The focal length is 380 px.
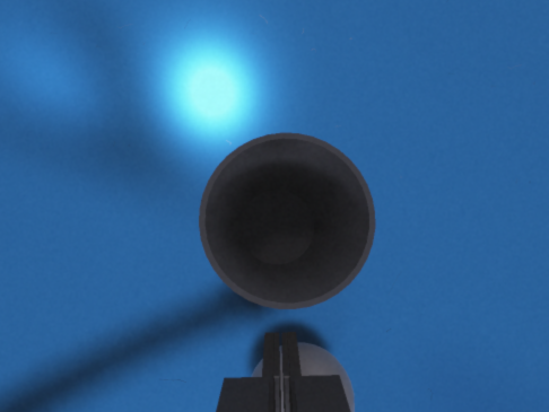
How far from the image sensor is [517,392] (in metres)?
0.274

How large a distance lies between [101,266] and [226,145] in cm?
12.6

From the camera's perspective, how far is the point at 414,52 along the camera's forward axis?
0.970ft

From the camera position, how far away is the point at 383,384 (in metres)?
0.270

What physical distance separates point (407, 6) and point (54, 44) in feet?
0.896

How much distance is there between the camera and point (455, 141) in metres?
0.290

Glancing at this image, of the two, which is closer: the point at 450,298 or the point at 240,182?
the point at 240,182

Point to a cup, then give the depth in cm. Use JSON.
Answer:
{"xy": [287, 220], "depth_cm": 27.4}

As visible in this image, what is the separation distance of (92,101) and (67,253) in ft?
0.371

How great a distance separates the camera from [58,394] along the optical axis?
0.847 ft

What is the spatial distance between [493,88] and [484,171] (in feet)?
0.219

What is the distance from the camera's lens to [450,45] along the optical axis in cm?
29.8

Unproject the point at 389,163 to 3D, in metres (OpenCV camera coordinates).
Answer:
(0.087, -0.033, 0.286)

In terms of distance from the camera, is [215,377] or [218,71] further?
[218,71]

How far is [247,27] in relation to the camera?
11.45 inches

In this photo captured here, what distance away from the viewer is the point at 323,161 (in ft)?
0.660

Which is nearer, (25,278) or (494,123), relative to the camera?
(25,278)

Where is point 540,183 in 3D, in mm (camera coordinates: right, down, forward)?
(205, -17, 291)
